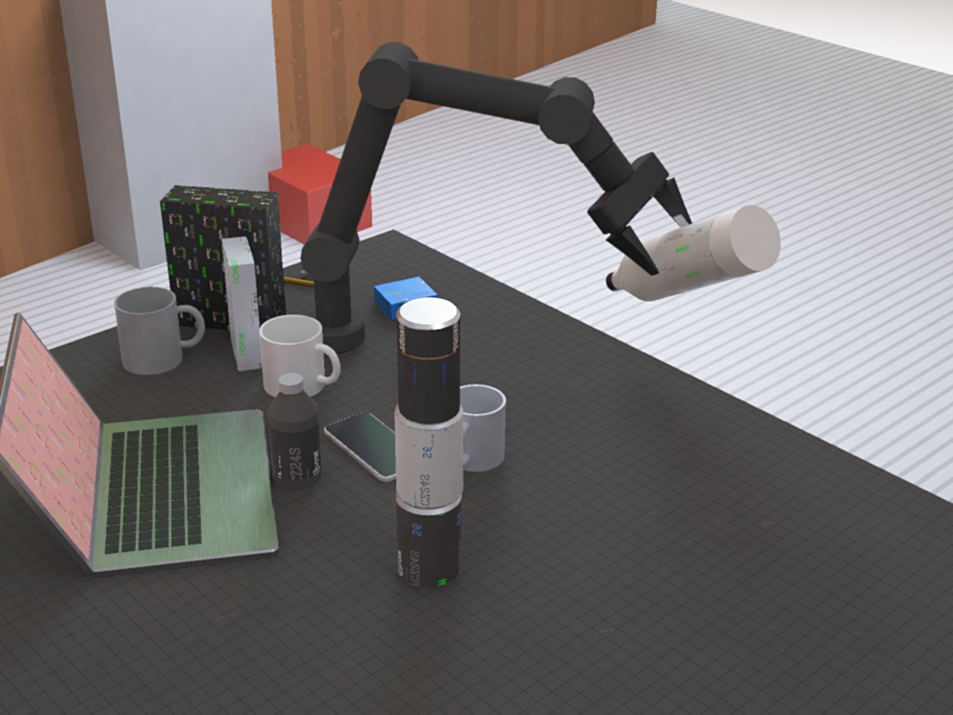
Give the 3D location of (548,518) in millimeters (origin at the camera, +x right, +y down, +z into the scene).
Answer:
(89, 197, 1657)

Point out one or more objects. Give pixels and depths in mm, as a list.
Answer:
- box (203, 251): 2007 mm

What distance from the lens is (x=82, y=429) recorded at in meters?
1.72

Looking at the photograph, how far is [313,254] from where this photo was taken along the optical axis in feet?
6.35

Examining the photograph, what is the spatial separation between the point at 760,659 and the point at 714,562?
0.546ft

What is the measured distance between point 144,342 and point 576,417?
623mm

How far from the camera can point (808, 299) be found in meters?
4.23

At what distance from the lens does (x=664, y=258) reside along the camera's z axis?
185.3cm

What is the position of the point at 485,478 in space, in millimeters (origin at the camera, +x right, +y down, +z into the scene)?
(11, 155, 1730)

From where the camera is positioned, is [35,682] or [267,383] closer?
[35,682]

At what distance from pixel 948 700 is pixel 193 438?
3.203ft

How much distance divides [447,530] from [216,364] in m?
0.62

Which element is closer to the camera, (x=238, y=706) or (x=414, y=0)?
(x=238, y=706)

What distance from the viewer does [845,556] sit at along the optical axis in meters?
1.60

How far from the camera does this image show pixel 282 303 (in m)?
2.08

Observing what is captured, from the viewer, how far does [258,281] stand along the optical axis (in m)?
2.02

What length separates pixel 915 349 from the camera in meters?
3.96
